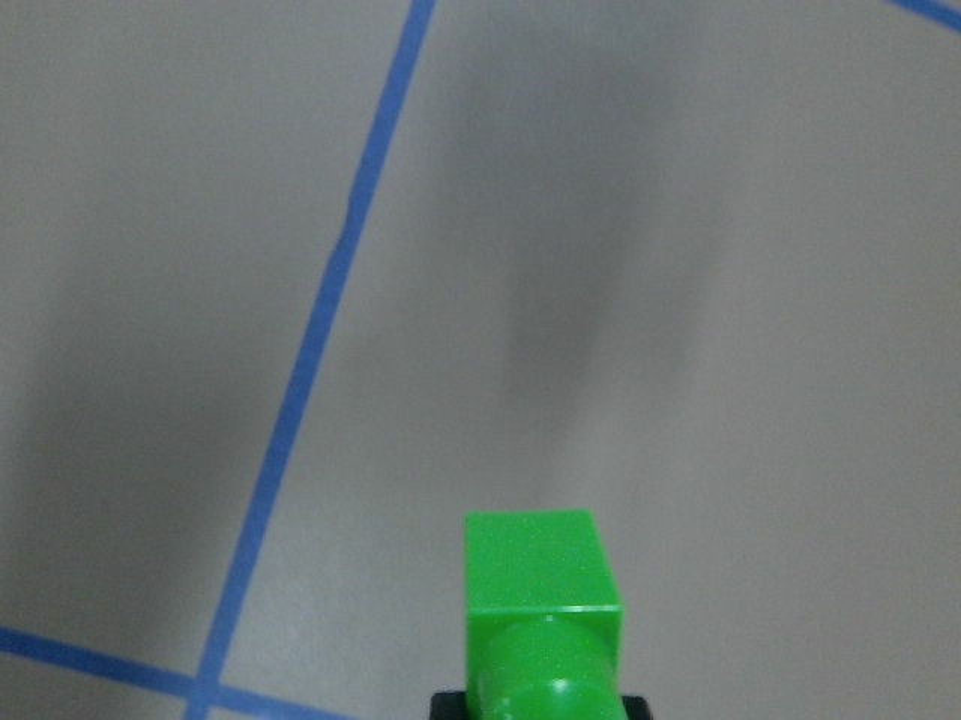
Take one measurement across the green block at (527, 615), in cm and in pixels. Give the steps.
True size ≈ 2.8 cm
Edge pixels: (468, 616), (621, 614)
Size in the image = √((621 - 468)² + (616 - 614)²) = 153 px
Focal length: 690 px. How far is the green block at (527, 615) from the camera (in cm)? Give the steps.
Distance from the camera = focal length · true size / size in the image = 690 · 2.8 / 153 = 12.6 cm
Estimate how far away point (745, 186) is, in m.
0.325
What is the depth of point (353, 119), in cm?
30.2
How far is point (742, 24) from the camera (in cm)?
32.4
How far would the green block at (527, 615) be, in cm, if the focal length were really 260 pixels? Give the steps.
Distance from the camera = focal length · true size / size in the image = 260 · 2.8 / 153 = 4.8 cm
